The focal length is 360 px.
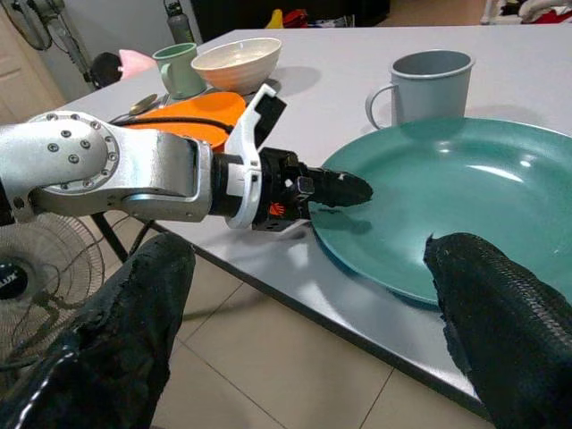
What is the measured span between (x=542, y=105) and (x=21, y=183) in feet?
1.614

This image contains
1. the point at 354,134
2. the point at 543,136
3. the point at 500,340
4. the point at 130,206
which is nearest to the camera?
the point at 500,340

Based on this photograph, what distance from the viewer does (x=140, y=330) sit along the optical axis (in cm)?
6.9

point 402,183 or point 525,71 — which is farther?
point 525,71

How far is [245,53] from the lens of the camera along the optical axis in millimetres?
681

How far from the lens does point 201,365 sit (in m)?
0.949

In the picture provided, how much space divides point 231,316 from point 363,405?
42.0 centimetres

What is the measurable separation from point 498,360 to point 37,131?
238 mm

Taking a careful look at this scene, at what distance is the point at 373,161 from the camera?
354mm

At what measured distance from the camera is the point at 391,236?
296mm

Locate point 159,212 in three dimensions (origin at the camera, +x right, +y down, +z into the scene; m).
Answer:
(-0.086, 0.001, 0.244)

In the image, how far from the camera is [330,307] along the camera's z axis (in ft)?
0.834

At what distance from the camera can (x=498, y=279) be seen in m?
0.072

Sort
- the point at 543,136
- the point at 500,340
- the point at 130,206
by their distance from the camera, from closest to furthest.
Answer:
1. the point at 500,340
2. the point at 130,206
3. the point at 543,136

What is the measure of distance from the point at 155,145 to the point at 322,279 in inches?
5.98

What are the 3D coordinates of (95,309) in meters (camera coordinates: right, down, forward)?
(-0.035, 0.018, 0.066)

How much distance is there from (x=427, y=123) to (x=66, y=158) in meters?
0.309

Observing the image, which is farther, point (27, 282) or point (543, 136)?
point (27, 282)

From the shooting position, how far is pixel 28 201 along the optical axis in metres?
0.210

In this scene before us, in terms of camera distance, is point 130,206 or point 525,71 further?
point 525,71

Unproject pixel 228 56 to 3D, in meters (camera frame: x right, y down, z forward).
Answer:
(-0.110, -0.293, 0.684)

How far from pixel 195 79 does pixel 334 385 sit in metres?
0.743

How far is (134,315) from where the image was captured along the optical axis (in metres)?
0.069
